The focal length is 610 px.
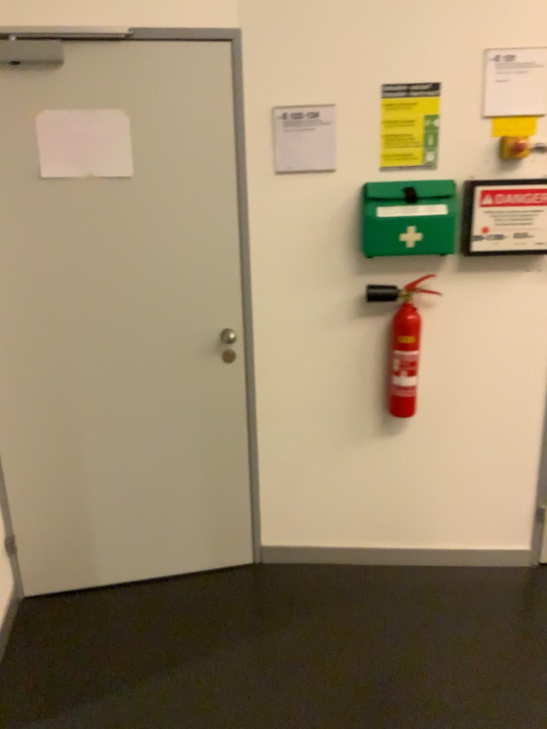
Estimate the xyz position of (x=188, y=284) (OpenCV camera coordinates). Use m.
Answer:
(-0.31, -0.27, 2.28)

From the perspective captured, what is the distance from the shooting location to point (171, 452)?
246 cm

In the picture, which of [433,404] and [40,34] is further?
[433,404]

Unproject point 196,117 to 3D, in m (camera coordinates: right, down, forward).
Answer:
(-0.26, -0.83, 2.13)

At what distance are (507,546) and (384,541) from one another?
1.64 ft

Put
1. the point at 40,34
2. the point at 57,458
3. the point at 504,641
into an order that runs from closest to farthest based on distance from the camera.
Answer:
the point at 40,34, the point at 504,641, the point at 57,458

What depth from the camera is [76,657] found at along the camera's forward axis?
2104 millimetres

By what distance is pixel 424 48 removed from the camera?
6.64 feet

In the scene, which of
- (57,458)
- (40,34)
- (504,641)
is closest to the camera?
(40,34)

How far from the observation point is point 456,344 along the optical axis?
7.58 feet

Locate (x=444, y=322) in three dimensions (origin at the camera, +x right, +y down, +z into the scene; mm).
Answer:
(642, -129, 2291)

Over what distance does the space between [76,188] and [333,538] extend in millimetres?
1716

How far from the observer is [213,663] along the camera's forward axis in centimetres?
206

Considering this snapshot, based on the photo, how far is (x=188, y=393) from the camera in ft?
7.87

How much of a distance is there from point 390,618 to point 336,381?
0.89m

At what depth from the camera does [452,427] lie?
7.88 ft

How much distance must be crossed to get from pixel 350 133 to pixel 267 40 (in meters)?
0.41

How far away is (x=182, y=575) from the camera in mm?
2572

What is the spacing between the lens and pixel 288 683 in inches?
78.0

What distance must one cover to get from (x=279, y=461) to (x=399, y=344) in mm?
710

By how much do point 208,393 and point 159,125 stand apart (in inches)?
39.2

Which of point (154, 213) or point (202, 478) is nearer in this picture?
point (154, 213)

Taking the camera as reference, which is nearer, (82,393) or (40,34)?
(40,34)
